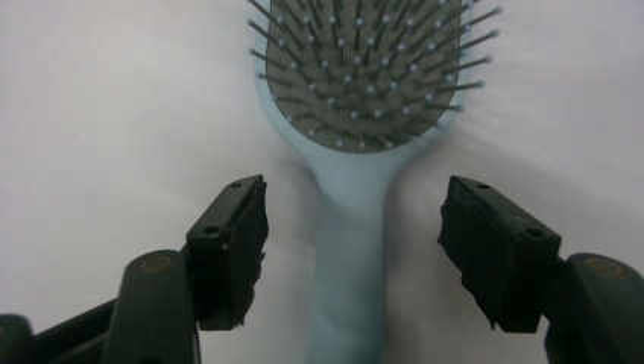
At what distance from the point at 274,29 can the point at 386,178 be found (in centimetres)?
5.8

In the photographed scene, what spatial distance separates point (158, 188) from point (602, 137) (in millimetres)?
167

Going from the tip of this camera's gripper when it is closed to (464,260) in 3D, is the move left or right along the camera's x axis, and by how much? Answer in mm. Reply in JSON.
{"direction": "right", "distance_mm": 28}

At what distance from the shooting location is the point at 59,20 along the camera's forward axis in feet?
0.421

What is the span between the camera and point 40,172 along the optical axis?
12.9 cm

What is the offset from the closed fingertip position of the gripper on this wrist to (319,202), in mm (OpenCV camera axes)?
(-10, 1, 12)

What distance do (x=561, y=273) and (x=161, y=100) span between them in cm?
13.5

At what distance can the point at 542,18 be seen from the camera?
12.1 cm

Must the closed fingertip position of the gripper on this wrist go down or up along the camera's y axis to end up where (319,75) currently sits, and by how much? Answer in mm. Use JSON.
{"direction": "up", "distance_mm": 38}

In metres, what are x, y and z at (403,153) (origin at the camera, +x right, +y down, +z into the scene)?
(0.026, -0.009, 0.104)

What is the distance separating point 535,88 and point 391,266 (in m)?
0.085

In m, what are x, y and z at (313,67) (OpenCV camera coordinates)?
(-0.002, -0.033, 0.097)

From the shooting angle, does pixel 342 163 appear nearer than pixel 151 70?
Yes

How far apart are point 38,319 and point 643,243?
231 mm

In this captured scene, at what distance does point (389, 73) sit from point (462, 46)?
0.068 ft

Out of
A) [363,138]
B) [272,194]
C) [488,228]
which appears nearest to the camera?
[488,228]

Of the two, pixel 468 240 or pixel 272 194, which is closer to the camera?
pixel 468 240

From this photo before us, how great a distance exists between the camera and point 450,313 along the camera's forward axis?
0.403ft

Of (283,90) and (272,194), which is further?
(272,194)

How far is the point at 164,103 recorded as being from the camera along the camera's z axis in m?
0.127

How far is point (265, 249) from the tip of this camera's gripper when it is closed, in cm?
3.8

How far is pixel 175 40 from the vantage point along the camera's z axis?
127 millimetres

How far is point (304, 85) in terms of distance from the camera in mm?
102

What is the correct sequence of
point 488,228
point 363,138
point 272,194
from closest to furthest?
point 488,228 → point 363,138 → point 272,194

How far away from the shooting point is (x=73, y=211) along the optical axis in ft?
0.421

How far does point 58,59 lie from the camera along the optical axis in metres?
0.128

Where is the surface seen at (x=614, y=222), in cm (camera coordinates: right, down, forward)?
(10.7, 1.5, 12.0)
